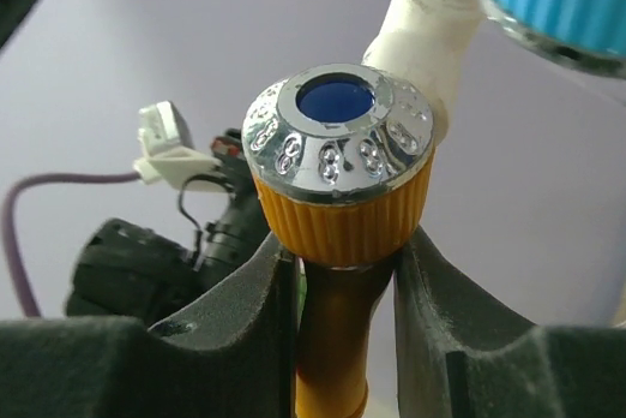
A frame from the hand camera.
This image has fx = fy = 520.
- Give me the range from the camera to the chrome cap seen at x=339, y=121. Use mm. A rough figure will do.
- Approx. 96 mm
